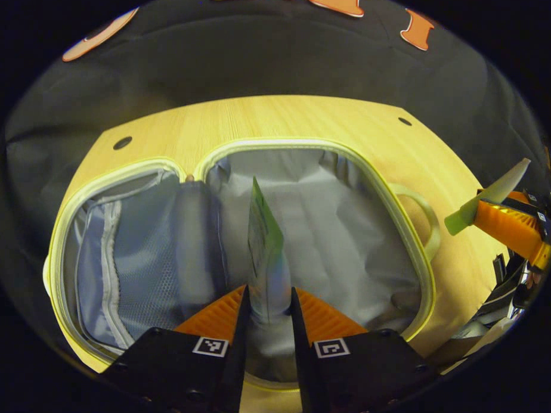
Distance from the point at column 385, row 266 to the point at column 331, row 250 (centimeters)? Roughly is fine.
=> Approx. 7 centimeters
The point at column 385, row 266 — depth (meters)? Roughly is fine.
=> Approx. 0.19 meters
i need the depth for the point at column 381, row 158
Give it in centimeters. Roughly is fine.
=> Approx. 35 centimeters
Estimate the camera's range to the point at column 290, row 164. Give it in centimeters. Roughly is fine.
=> Approx. 26 centimeters
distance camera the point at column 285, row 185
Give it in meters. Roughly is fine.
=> Approx. 0.27 meters
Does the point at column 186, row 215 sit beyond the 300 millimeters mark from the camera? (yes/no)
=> No
